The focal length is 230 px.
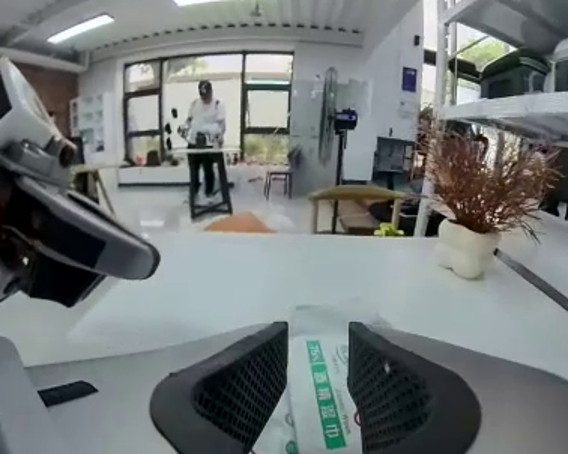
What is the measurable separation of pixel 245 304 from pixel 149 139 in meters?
5.045

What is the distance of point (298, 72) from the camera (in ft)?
11.097

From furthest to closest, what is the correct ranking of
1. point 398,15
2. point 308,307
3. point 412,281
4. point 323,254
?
point 398,15 → point 323,254 → point 412,281 → point 308,307

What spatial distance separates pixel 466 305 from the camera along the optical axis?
0.232 metres

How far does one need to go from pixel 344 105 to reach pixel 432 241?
12.037ft

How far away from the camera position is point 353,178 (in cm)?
370.6

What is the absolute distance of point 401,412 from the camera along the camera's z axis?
0.192ft

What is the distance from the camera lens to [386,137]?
3562mm

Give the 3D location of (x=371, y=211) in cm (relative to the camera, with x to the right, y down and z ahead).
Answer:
(59.6, -10.5, 145.9)

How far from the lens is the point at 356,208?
2.622m

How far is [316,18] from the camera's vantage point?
275.8 cm

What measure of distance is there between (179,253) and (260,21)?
4.325 meters

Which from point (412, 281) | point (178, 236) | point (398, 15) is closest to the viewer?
point (412, 281)

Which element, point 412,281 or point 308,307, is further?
point 412,281

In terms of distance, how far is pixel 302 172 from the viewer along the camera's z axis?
142.34 inches

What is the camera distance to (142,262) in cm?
14.2

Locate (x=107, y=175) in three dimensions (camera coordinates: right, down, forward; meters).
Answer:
(-3.472, -0.955, 3.886)

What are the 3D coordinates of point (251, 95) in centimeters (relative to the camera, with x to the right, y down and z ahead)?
(-64.7, -240.4, 381.7)

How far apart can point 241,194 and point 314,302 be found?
3.535m

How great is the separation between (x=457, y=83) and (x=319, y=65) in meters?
3.029

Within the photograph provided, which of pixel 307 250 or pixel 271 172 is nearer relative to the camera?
pixel 307 250

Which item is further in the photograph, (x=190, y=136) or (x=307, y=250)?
(x=190, y=136)

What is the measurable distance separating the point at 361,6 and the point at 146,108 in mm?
4228
